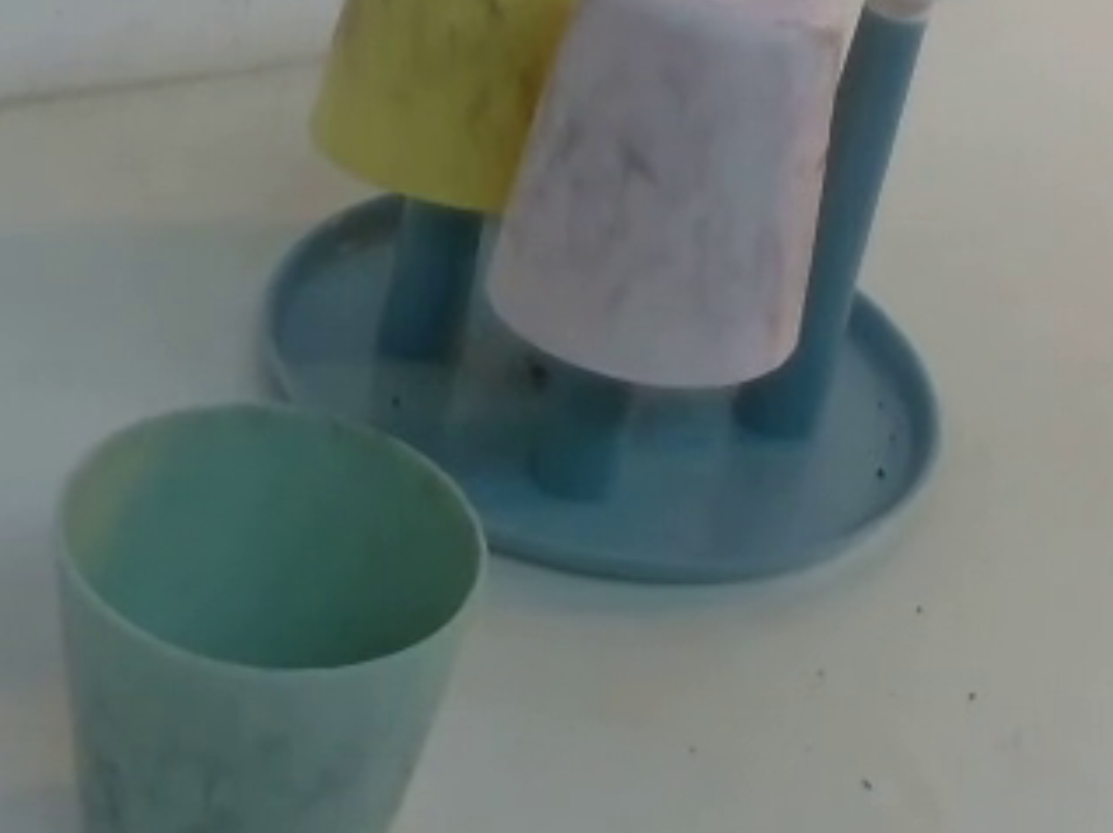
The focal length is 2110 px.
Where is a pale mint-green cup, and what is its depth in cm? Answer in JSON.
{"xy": [271, 568], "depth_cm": 41.3}
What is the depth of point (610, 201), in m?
0.459
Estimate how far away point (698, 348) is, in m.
0.465
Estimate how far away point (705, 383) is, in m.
0.468
